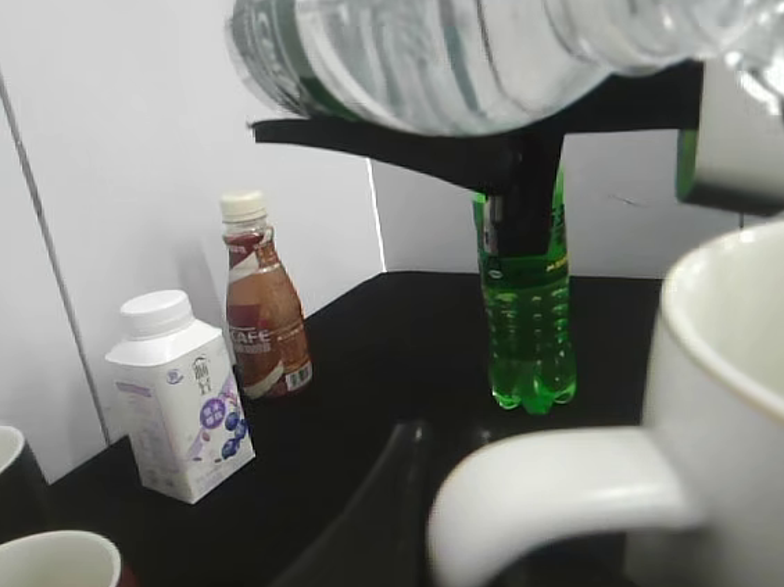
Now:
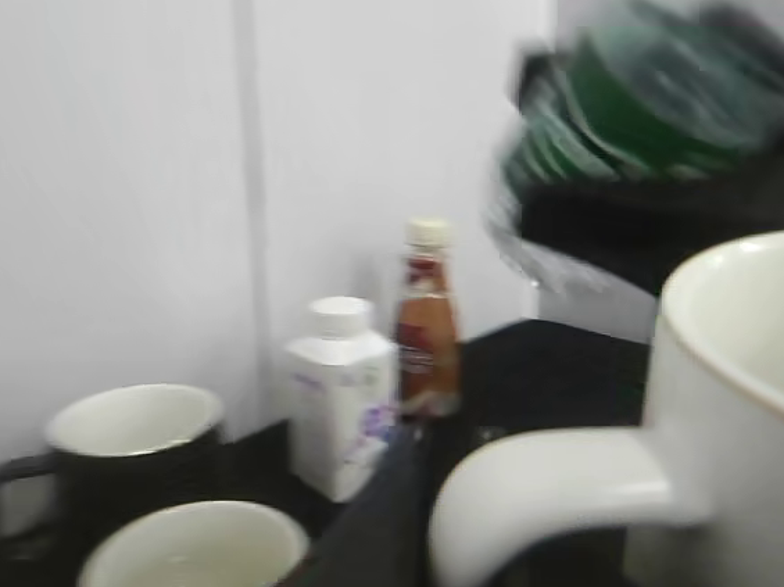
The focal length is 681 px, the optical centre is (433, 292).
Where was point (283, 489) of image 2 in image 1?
[133, 503]
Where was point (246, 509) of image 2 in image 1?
[57, 539]
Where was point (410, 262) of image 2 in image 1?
[233, 241]
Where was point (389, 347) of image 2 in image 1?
[219, 333]
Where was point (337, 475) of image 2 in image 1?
[188, 475]
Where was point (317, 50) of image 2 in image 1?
[72, 29]
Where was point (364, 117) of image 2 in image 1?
[147, 94]
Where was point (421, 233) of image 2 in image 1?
[238, 209]
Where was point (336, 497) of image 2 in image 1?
[192, 498]
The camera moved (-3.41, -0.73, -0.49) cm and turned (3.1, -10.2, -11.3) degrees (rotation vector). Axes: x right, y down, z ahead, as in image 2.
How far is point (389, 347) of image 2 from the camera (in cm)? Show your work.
Same point in image 1: (219, 333)
Lens distortion: small
Corrected for the turn = (219, 333) rotated by (-3.1, 10.2, 11.3) degrees = (338, 338)
Shift in x = 338 - 389 = -51 px
Pixels from centre = 338 - 433 = -95 px
Depth = (focal length * move right - pixels from centre * move ahead) / shift = (681 * (-3.41) - (-95) * (-0.49)) / (-51) = (-2322.21 - 46.55) / (-51) = -2368.76 / (-51) = 46.4 cm
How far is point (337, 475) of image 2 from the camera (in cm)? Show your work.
Same point in image 1: (188, 475)
Lens distortion: small
Corrected for the turn = (188, 475) rotated by (-3.1, 10.2, 11.3) degrees = (282, 466)
Shift in x = 282 - 337 = -55 px
Pixels from centre = 282 - 433 = -151 px
Depth = (focal length * move right - pixels from centre * move ahead) / shift = (681 * (-3.41) - (-151) * (-0.49)) / (-55) = (-2322.21 - 73.99) / (-55) = -2396.2 / (-55) = 43.6 cm
